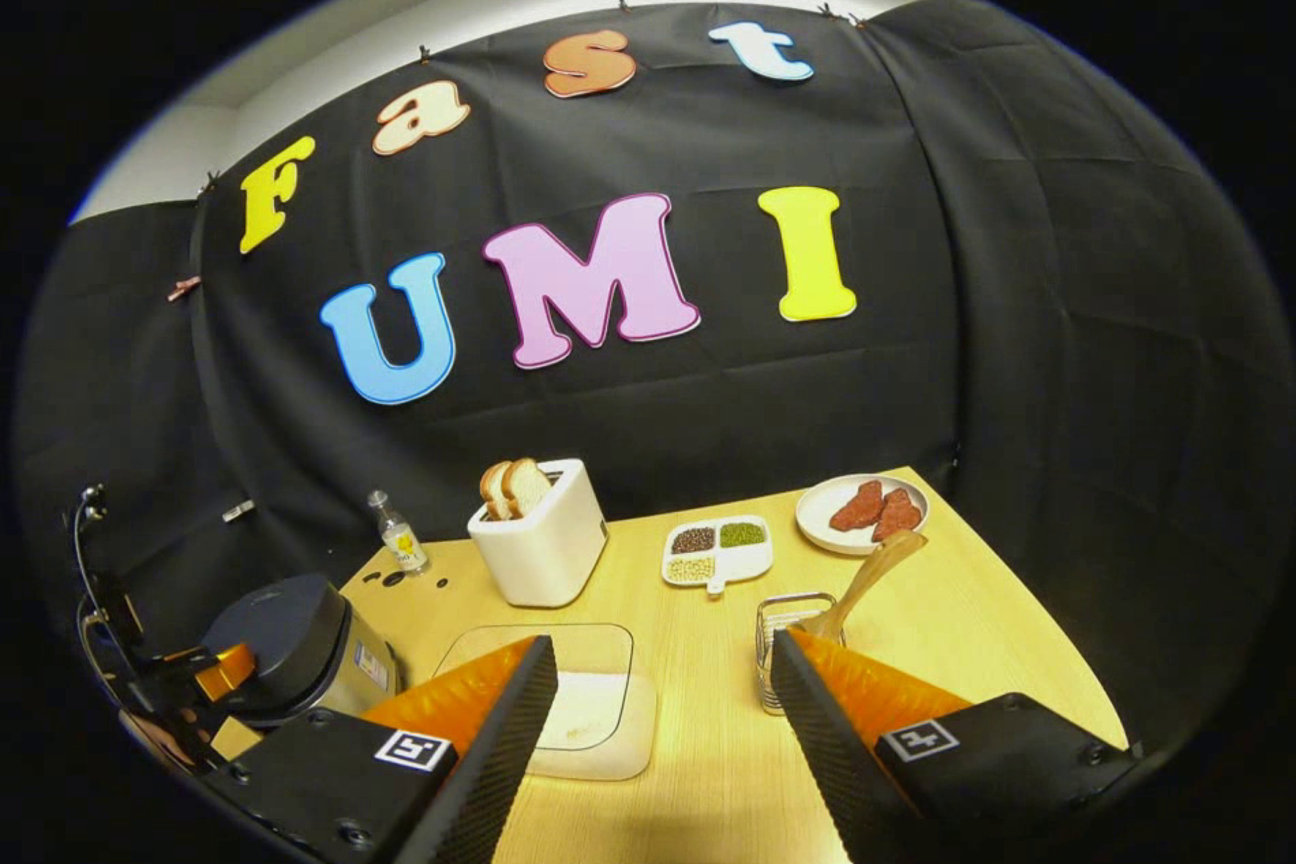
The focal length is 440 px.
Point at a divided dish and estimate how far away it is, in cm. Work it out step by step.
Location: (715, 552)
Edge pixels: (661, 563), (772, 549)
Apparent size = √((772 - 661)² + (563 - 549)²) = 112 px
Actual size ≈ 15.8 cm
Distance = focal length × actual size / apparent size = 440 × 15.8 / 112 = 62.1 cm
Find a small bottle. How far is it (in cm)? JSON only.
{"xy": [400, 539], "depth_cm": 67.6}
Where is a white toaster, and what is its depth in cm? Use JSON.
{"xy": [539, 545], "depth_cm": 53.2}
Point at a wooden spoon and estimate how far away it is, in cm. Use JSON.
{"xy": [873, 575], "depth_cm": 28.2}
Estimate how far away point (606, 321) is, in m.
0.751
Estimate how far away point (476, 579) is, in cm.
68.1
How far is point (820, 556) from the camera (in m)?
0.544
